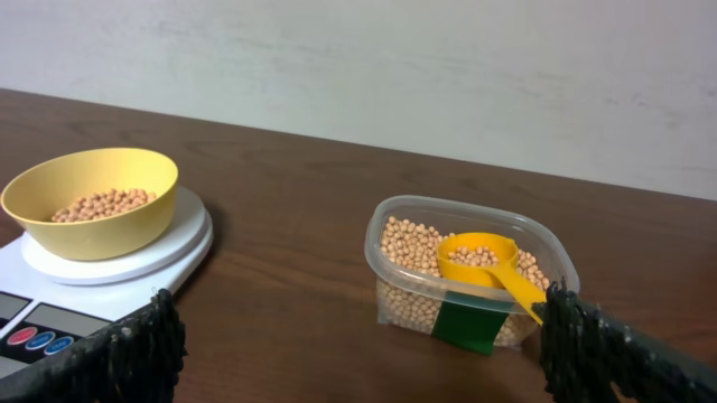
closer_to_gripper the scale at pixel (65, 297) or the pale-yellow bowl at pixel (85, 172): The scale.
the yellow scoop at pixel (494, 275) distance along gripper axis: 5.9 inches.
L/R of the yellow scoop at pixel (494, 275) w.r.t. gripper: Right.
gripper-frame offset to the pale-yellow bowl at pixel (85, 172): Left: 9.5 inches, down: 1.6 inches, forward: 9.0 inches.
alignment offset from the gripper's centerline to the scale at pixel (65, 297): Left: 8.6 inches, down: 4.3 inches.
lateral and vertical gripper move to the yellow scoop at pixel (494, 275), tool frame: Right: 4.0 inches, down: 3.6 inches.
